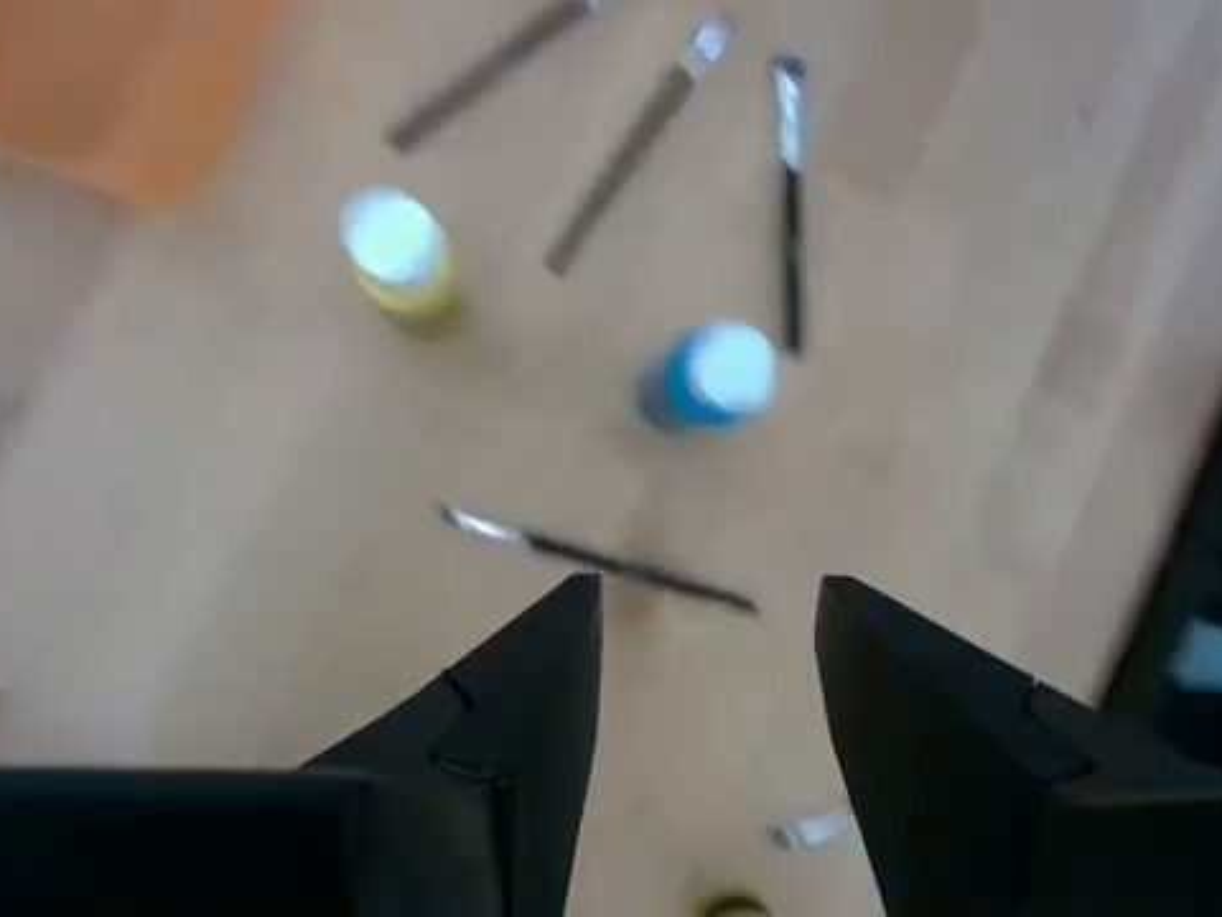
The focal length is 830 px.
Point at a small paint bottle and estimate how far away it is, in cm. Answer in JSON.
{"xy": [395, 240], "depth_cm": 24.7}
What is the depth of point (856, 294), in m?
0.370
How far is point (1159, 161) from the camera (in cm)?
39.2
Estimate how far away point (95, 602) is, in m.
0.326
